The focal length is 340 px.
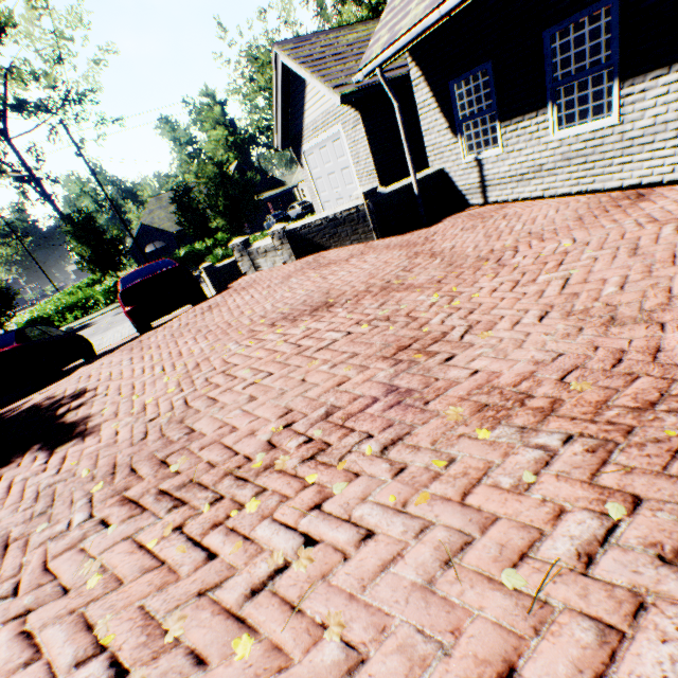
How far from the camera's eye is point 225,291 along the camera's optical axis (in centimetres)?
842

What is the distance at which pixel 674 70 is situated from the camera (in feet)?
14.7

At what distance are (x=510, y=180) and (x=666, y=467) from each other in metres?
6.95

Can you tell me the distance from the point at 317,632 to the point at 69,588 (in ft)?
5.64

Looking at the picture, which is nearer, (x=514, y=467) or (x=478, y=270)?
(x=514, y=467)

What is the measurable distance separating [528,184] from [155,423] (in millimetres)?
7712

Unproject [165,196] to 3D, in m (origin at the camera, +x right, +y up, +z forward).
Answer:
(-20.88, 17.18, 40.88)

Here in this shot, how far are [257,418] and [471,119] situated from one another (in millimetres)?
7560

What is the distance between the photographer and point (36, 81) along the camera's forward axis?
21844 mm

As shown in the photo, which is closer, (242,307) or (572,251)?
(572,251)

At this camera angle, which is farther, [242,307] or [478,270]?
[242,307]

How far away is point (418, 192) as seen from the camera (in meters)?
7.90

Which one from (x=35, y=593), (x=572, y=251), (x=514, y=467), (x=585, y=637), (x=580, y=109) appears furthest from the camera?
(x=580, y=109)

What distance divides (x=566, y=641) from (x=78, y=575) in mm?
2715

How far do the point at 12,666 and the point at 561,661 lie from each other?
268 cm

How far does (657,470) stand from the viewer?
66.9 inches

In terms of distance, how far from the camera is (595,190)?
5.90m

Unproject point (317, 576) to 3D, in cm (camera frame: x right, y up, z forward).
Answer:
(-11, -122, 174)

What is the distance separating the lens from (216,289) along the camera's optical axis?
13.8 meters

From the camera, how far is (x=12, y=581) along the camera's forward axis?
7.64 ft

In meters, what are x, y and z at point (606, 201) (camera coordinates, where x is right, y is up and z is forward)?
(4.29, 2.20, 5.43)

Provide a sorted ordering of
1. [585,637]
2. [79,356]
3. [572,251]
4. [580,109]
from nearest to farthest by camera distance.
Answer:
[585,637], [572,251], [580,109], [79,356]

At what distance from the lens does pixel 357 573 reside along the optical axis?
169 cm
